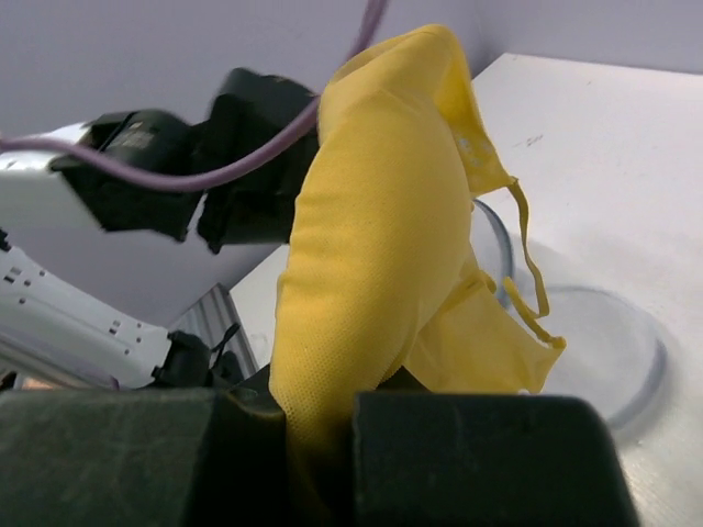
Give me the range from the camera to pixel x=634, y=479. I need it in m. About 0.331 meters.
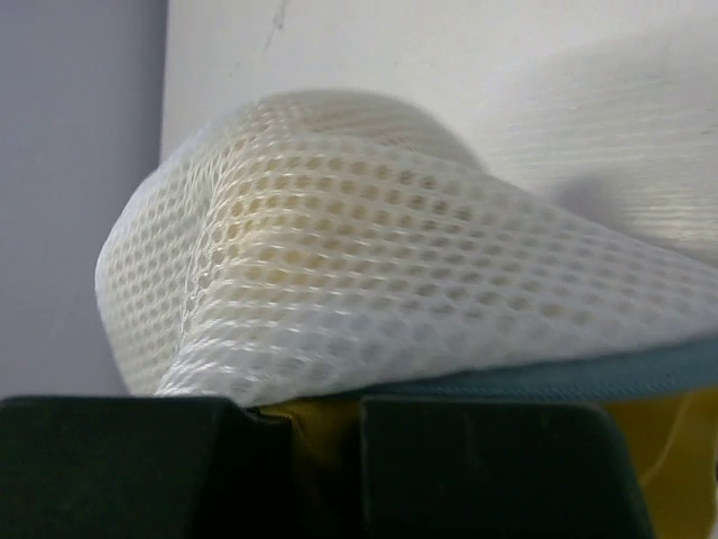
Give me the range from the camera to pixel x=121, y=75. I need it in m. About 0.541 meters.
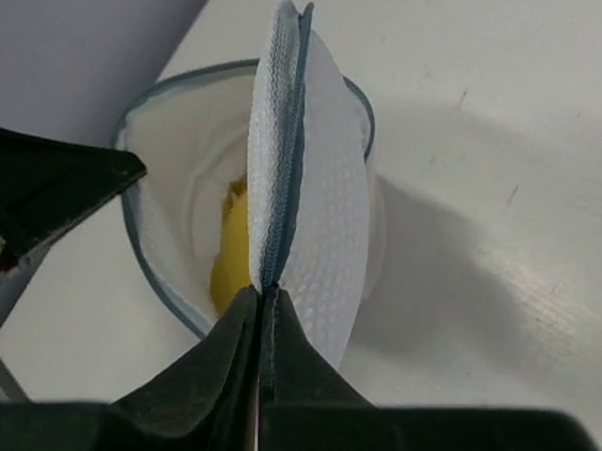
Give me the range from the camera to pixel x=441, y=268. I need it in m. About 0.404 meters.
